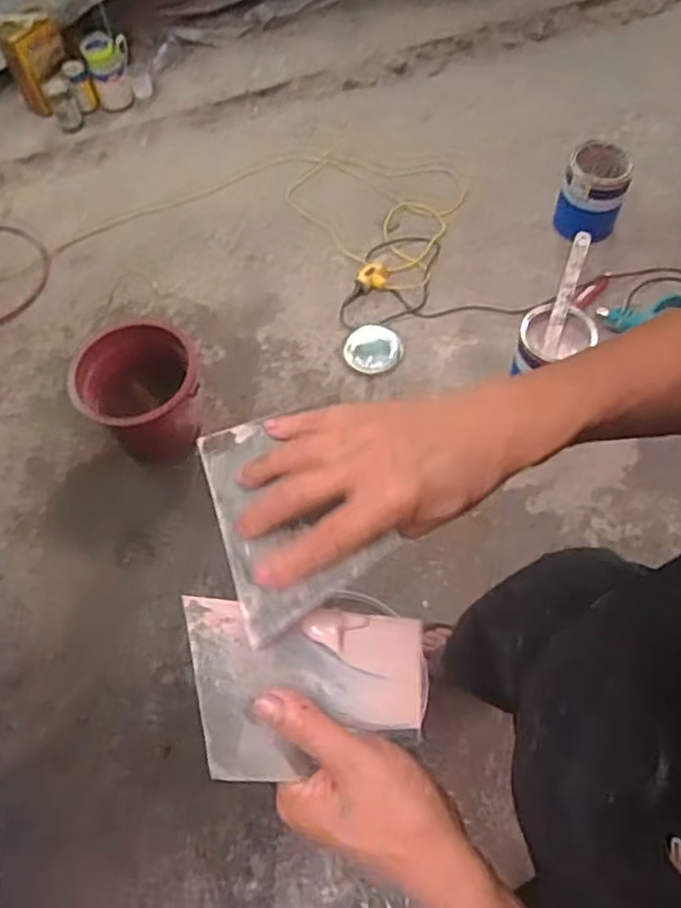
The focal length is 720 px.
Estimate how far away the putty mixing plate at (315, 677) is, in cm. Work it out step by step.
Edges: (195, 688), (428, 688)
Real span ≈ 12.9 cm
Span in the image = 428 - 195 = 233 px
Distance = focal length * real span / span in the image = 720 * 12.9 / 233 = 39.9 cm
